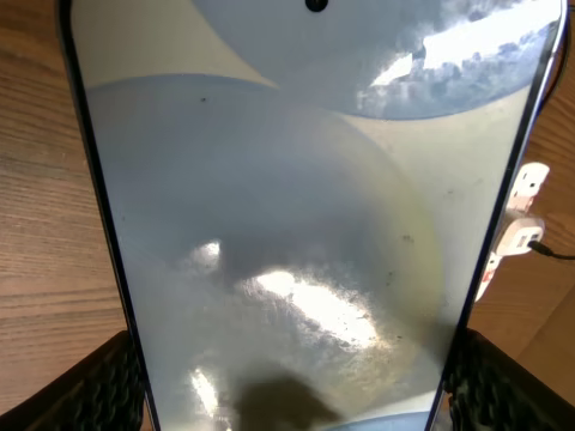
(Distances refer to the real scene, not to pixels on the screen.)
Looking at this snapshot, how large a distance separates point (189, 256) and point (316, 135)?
0.108 feet

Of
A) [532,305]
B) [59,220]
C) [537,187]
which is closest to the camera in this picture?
[59,220]

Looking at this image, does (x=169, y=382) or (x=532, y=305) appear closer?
(x=169, y=382)

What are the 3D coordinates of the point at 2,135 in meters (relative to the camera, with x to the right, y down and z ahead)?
(-0.170, -0.048, 0.228)

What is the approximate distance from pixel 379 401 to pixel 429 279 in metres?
0.038

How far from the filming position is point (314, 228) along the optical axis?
7.3 cm

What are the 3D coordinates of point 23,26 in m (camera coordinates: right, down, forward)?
(-0.143, -0.102, 0.207)

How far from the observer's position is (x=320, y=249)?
0.075 meters

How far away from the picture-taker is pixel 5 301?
27.8 cm

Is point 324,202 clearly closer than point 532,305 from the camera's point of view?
Yes

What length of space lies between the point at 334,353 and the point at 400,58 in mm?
63

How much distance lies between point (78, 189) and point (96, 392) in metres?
0.228

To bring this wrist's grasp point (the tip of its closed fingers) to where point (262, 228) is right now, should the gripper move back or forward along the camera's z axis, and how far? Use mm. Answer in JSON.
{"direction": "back", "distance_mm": 23}

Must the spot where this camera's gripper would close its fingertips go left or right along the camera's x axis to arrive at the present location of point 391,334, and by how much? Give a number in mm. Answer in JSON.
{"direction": "right", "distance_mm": 25}

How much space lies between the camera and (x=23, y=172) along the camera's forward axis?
0.795 ft

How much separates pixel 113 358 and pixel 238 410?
36 millimetres

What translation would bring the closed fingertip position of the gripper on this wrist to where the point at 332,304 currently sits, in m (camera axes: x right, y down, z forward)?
(0.012, -0.015, -0.014)

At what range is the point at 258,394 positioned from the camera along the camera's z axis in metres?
0.094

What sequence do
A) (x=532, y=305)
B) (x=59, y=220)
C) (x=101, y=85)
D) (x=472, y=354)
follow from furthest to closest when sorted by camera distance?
(x=532, y=305) → (x=59, y=220) → (x=472, y=354) → (x=101, y=85)

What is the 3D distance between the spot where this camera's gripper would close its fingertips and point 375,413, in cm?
3.0

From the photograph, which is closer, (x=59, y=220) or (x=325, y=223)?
(x=325, y=223)

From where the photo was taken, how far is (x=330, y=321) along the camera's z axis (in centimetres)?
8.3

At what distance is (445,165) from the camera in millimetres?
68

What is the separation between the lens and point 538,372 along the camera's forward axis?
75.4 cm

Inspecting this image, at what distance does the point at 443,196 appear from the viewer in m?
0.071

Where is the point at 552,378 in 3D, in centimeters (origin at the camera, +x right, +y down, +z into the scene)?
(50.1, 30.9, 73.4)

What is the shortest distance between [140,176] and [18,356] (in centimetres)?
32.7
